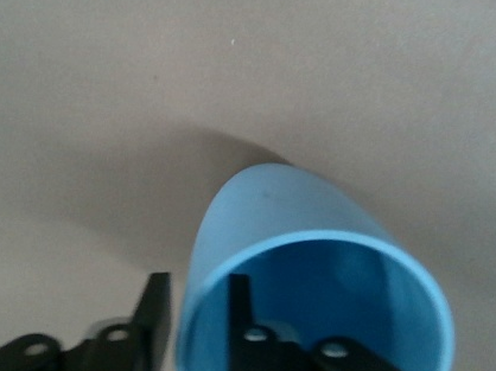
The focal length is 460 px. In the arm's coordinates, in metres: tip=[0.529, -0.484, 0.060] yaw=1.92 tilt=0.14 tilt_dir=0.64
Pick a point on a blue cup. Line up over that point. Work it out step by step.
Blue cup: pixel (330, 274)
Going straight down, the gripper lands at: (197, 319)
Error right in the picture ≈ 0.057 m
Error up in the picture ≈ -0.004 m
Picture right, in the arm's axes = (cos(yaw), sin(yaw)) = (cos(1.92), sin(1.92)) = (-0.342, 0.940)
Picture up, in the arm's axes = (-sin(yaw), cos(yaw)) = (-0.940, -0.342)
Move = error right · picture right + error up · picture up = 0.057 · (-0.342, 0.940) + (-0.004) · (-0.940, -0.342) = (-0.016, 0.055) m
Goal = tip + move = (0.529, -0.484) + (-0.016, 0.055) = (0.513, -0.429) m
Distance to move = √((-0.016)² + 0.055²) = 0.057 m
Lined up already (within 0.02 m)? 0.057 ≥ 0.02, so no
